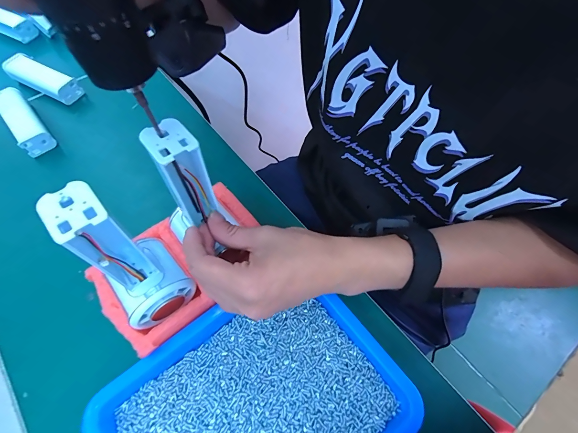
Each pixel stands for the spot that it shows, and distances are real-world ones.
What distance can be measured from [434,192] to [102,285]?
0.31 metres

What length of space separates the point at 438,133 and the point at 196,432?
31.3 centimetres

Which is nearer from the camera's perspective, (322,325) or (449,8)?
(449,8)

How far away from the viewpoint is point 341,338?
0.864 ft

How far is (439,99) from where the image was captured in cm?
23.0

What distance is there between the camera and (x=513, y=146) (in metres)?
0.21

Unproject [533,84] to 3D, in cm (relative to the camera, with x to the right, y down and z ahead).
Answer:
(14.6, -7.9, 17.8)

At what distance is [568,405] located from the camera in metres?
0.15

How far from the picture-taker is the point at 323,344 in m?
0.26

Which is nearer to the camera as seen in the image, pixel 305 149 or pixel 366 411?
pixel 366 411

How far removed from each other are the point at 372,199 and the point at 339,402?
0.20 m

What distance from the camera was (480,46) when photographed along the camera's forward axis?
18.6 centimetres

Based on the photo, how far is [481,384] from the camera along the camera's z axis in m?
1.02

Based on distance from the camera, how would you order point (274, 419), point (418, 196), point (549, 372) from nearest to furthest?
point (274, 419) < point (418, 196) < point (549, 372)

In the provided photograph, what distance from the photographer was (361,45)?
0.23 metres

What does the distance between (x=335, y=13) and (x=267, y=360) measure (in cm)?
29.2

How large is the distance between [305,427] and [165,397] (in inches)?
4.61

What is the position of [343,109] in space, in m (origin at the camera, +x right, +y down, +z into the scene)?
(0.052, -0.102, 0.283)

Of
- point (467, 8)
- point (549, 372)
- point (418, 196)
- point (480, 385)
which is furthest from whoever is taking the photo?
point (480, 385)

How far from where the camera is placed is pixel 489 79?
0.20 meters

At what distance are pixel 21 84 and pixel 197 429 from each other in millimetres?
521

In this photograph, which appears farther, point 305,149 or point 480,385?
point 480,385

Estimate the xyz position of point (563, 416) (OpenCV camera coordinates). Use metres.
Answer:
(0.134, 0.098, 0.145)
